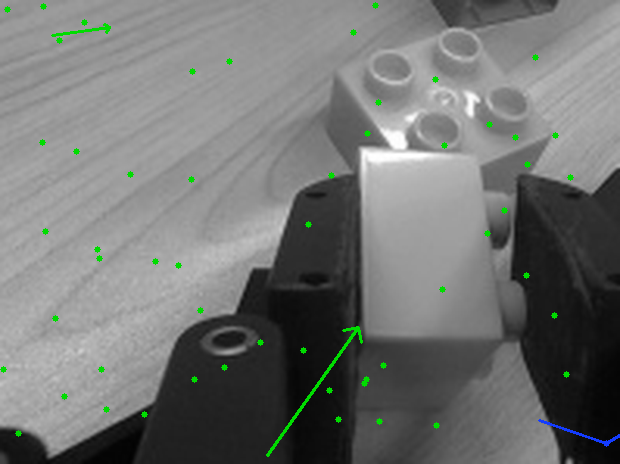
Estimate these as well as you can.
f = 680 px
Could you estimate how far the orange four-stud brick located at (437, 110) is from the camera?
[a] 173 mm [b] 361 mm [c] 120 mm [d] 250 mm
[c] 120 mm

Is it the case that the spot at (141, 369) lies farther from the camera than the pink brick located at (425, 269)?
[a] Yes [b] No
[a] Yes

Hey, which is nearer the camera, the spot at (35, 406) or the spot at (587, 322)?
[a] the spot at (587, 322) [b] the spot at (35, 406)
[a] the spot at (587, 322)

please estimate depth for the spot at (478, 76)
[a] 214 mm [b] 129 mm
[b] 129 mm

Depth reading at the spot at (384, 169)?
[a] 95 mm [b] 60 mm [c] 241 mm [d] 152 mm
[a] 95 mm

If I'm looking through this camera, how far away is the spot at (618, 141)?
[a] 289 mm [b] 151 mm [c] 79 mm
[b] 151 mm

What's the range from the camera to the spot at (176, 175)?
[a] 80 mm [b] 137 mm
[b] 137 mm

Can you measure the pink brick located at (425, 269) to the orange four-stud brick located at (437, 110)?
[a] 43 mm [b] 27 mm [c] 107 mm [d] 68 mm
[a] 43 mm

